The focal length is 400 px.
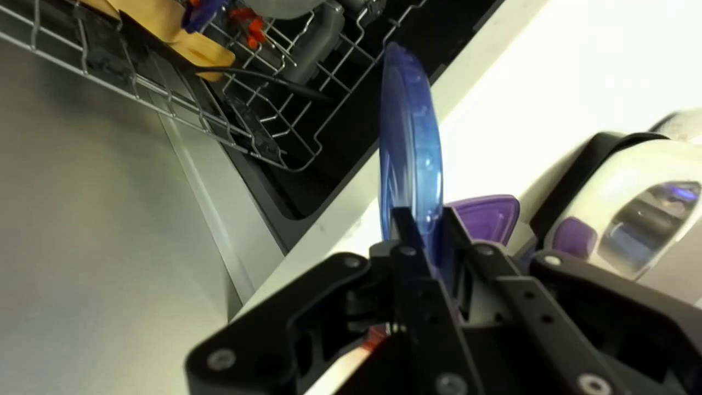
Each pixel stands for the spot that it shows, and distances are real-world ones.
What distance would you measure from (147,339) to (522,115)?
420 millimetres

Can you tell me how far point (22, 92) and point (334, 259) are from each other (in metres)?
0.587

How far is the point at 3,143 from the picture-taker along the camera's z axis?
42.2 cm

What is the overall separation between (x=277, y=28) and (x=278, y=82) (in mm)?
123

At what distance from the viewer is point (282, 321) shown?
95mm

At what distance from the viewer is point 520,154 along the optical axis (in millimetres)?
458

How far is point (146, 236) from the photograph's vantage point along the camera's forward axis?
1.523ft

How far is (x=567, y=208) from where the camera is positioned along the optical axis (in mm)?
481

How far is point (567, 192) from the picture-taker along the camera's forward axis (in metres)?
0.535

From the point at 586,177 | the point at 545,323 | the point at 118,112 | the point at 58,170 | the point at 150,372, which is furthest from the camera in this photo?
the point at 118,112

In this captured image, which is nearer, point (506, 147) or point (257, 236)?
point (506, 147)

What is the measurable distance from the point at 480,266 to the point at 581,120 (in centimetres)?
45.0

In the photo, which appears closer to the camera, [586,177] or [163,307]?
[163,307]

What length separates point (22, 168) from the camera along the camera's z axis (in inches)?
16.42

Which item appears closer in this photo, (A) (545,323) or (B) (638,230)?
(A) (545,323)

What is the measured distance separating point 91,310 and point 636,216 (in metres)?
0.536

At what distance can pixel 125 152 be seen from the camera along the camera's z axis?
1.880 feet

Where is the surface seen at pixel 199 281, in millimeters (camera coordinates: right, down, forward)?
(-178, 95, 464)

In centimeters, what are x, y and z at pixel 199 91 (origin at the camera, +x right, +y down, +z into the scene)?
(-23.5, -16.4, 61.3)

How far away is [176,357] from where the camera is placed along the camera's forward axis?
36.5cm

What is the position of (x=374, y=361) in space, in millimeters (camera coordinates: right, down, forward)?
(5, 35, 86)

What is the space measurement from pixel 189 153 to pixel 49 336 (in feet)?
1.321

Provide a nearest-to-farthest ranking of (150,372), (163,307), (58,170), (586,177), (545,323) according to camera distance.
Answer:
(545,323) → (150,372) → (163,307) → (58,170) → (586,177)
